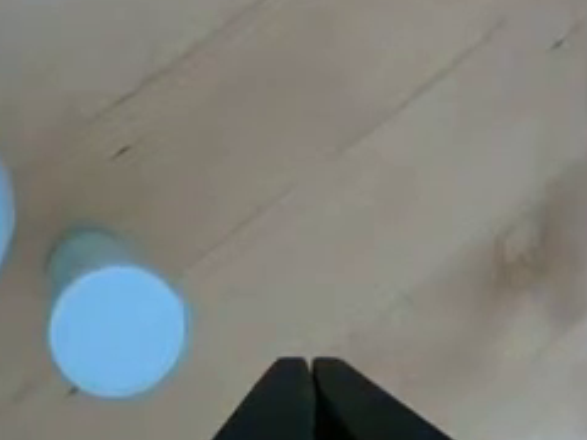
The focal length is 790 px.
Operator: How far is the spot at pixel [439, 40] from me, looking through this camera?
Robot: 23.2 cm
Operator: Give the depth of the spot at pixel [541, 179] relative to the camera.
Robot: 25.2 cm
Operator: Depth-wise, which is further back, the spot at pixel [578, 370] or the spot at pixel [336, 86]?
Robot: the spot at pixel [578, 370]
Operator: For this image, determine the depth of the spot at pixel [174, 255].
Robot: 21.6 cm
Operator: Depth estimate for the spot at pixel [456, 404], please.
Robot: 25.5 cm
